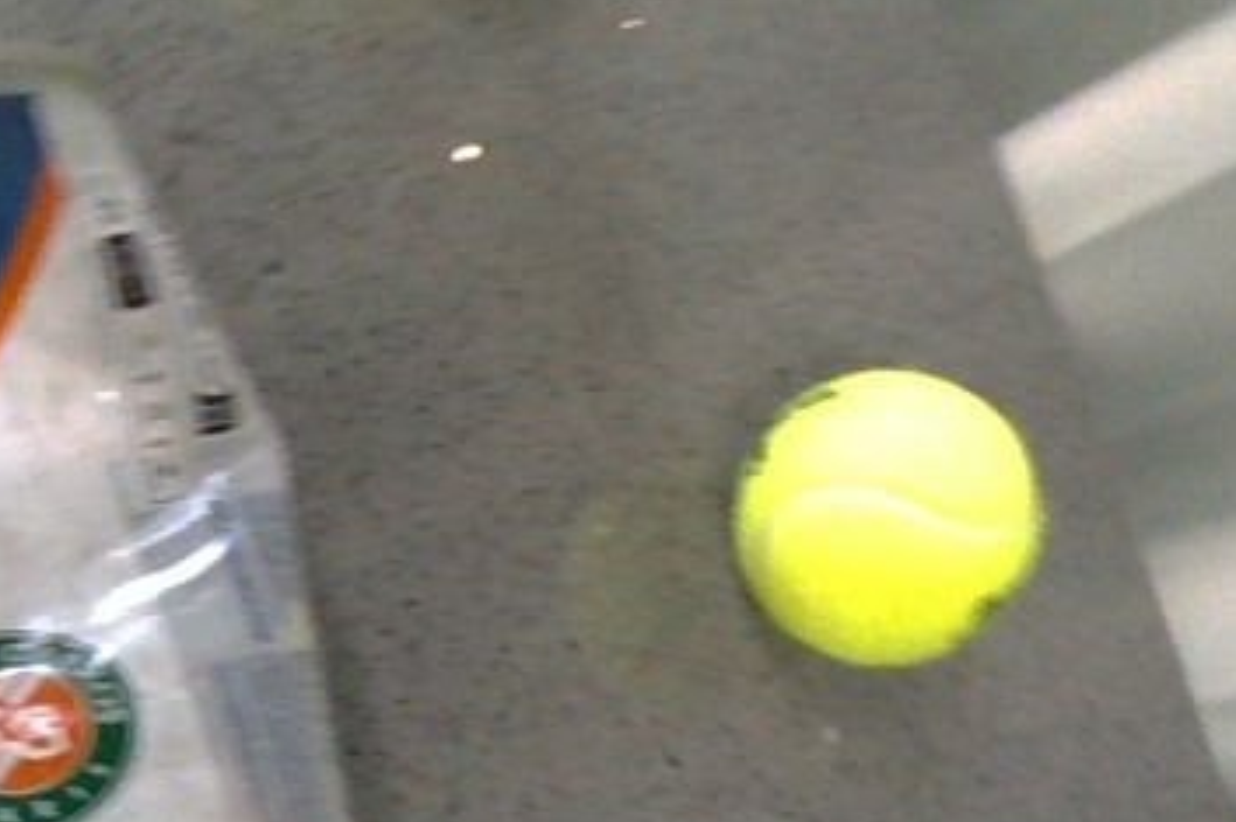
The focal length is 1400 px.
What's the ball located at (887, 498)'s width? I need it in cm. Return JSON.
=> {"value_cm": 6.5}
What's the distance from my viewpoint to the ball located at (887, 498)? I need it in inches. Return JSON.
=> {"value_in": 12.0}
